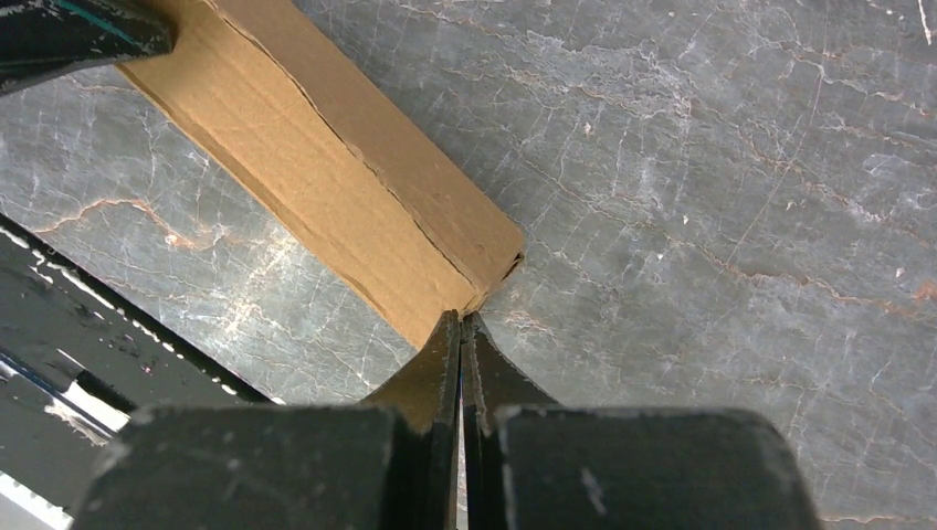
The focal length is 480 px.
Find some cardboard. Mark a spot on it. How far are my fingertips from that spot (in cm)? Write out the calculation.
Where the fingertips would meet: pixel (461, 320), depth ≈ 15.0 cm
Cardboard: pixel (259, 87), depth ≈ 16.7 cm
Ahead = object depth − fingertip depth = 16.7 − 15.0 = 1.7 cm
Right of the fingertips ≈ -7.1 cm
Down from the fingertips ≈ -8.0 cm
Distance = √(ahead² + right² + down²) = √(1.7² + (-7.1)² + (-8.0)²) = 10.8 cm
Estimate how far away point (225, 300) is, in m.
0.26
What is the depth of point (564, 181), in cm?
25.8
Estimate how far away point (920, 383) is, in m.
0.27
